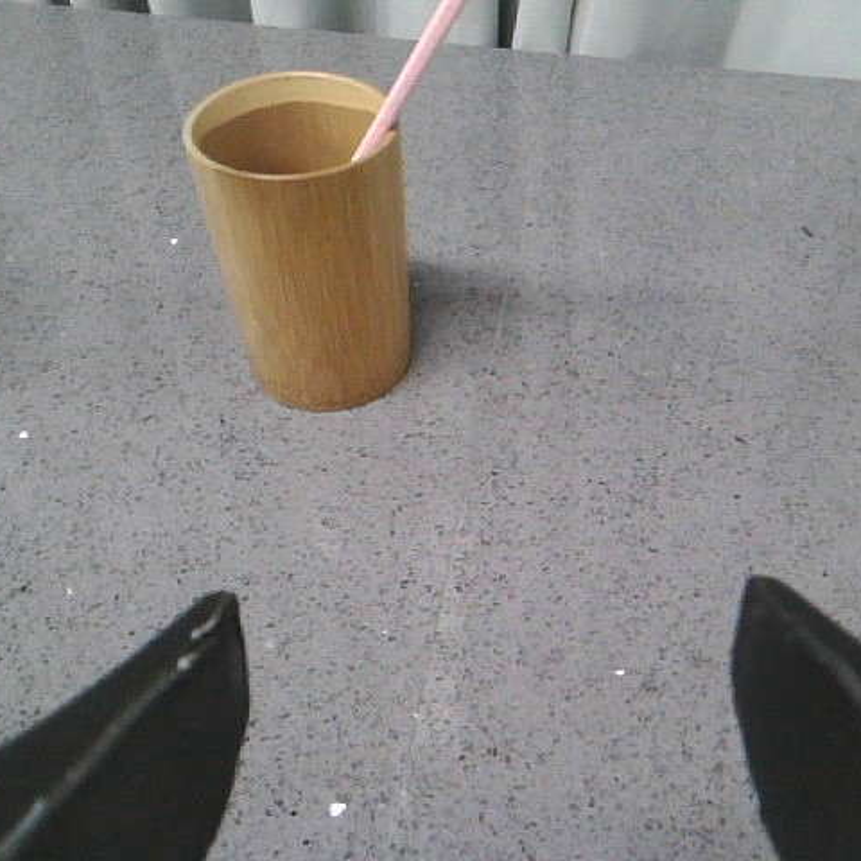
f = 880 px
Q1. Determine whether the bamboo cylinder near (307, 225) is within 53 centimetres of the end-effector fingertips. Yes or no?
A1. yes

